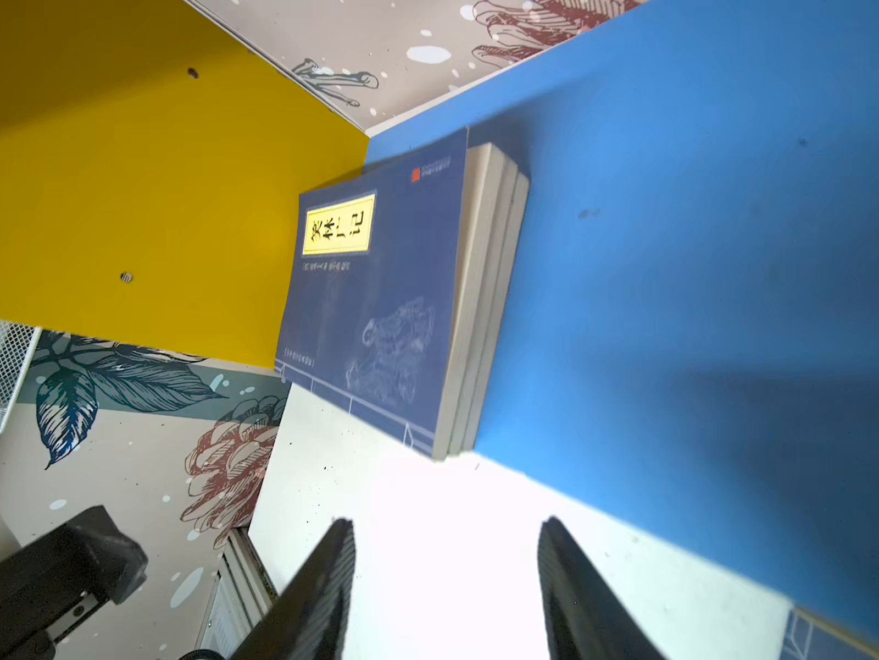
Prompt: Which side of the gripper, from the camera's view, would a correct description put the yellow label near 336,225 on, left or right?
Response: left

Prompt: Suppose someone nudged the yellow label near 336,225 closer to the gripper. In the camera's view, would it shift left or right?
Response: right

